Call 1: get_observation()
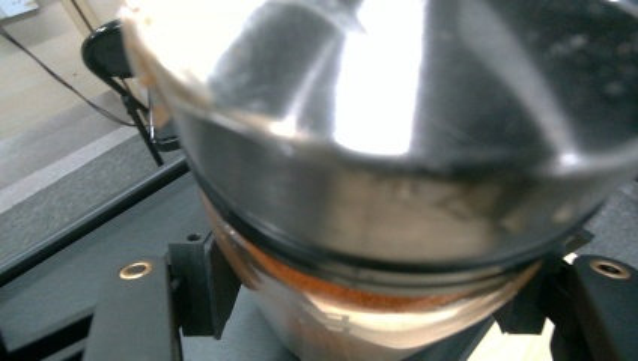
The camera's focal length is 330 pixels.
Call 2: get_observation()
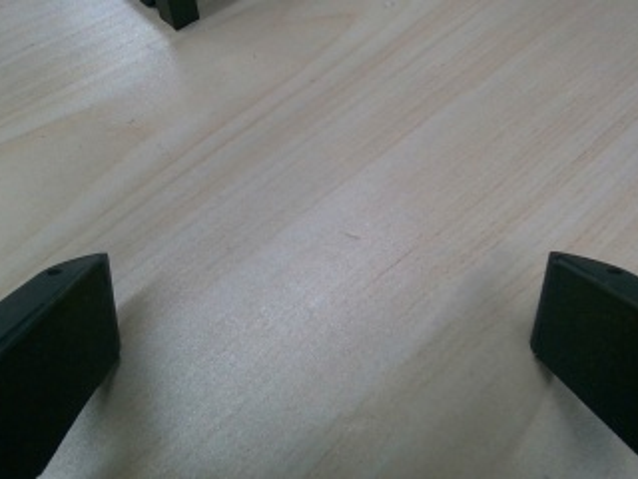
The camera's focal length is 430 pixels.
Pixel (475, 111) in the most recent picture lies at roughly 0.2 m from the camera.
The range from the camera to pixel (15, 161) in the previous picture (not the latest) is 1.7 m.
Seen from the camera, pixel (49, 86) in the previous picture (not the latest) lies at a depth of 1.7 m.
